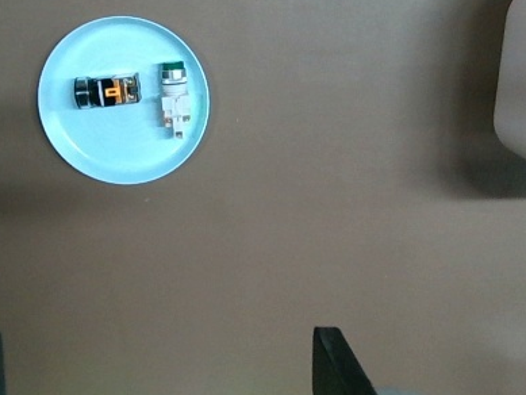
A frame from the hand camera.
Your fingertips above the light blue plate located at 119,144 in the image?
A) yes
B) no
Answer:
B)
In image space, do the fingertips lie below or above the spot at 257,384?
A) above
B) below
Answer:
A)
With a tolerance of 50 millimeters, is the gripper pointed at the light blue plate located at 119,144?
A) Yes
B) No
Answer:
B)
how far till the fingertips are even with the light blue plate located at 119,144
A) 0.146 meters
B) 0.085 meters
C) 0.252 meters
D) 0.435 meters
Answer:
D)
